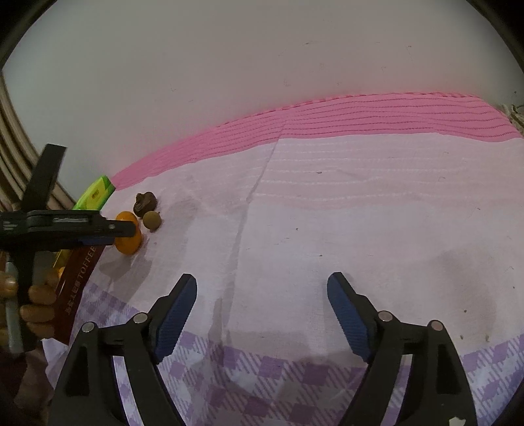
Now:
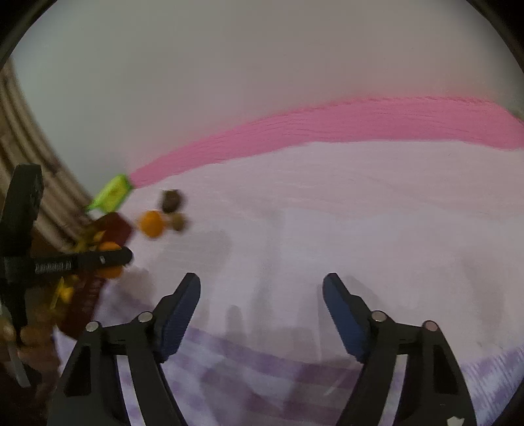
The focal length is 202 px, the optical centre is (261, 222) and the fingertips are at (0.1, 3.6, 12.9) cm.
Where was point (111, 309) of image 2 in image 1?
[92, 309]
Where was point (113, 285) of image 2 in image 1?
[94, 285]
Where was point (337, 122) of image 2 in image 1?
[315, 119]
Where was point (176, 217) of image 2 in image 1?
[151, 217]
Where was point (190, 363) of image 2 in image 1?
[173, 362]
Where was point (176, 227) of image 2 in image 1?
[152, 228]
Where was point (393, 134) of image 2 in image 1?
[372, 129]
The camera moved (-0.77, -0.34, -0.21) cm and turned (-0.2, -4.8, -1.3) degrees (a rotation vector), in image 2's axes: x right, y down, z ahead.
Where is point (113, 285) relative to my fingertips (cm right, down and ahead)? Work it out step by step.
Match in image 1: (94, 285)
Lens distortion: too large to triangulate
Depth by eye: about 20.6 cm
Right of the camera: about -19.6 cm
Down from the camera: about 8.3 cm
From the fingertips = (right, down, depth) - fingertips = (-19.6, 8.3, 20.6) - (0.1, 3.6, 12.9) = (-19.7, 4.7, 7.7) cm
If I closed now, would that point be between the fingertips? no
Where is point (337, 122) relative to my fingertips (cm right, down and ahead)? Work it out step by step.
Match in image 1: (315, 119)
Lens distortion: too large to triangulate
Depth by eye: about 26.3 cm
Right of the camera: about 11.5 cm
Down from the camera: about -15.1 cm
From the fingertips = (right, down, depth) - fingertips = (11.5, -15.1, 26.3) - (0.1, 3.6, 12.9) = (11.4, -18.7, 13.4) cm
If I closed now, would that point be between the fingertips? no
